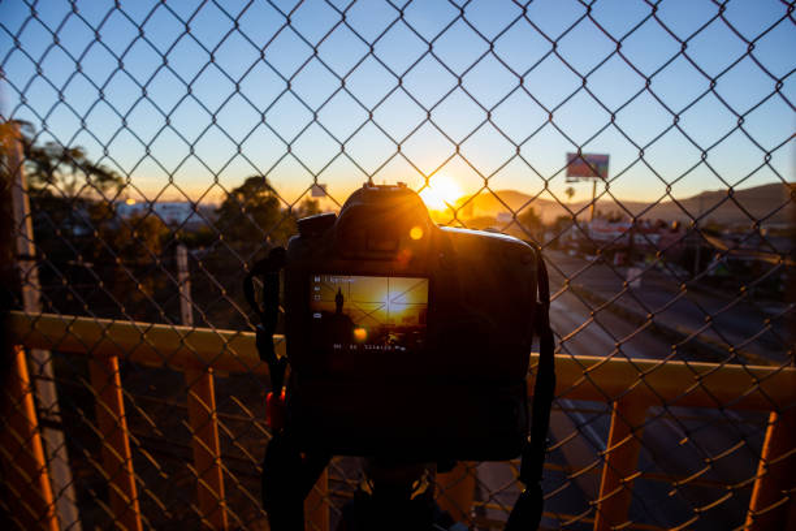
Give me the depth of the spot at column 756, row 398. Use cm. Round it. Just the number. 35
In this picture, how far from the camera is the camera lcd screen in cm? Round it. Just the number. 25
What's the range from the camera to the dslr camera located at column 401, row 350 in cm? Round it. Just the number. 25
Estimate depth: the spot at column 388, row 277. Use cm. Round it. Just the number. 25
